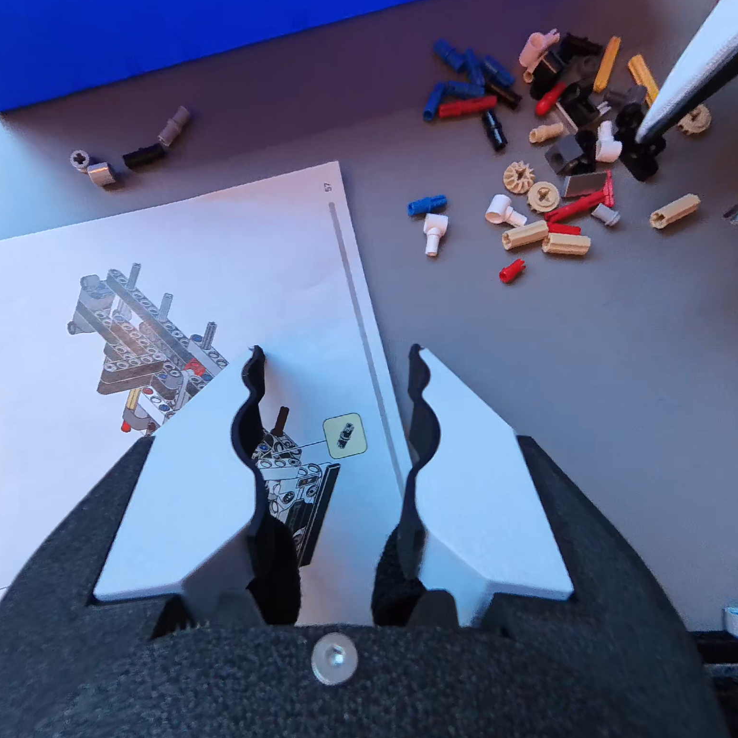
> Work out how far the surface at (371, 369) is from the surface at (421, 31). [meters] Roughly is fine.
around 0.15 m
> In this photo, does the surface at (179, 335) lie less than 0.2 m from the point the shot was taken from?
yes
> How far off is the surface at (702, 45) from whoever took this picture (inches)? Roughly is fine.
around 4 in
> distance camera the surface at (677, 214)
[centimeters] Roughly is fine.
around 17 cm
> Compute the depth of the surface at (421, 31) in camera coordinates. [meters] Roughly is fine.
around 0.18 m
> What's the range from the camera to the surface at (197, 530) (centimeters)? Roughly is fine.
around 7 cm
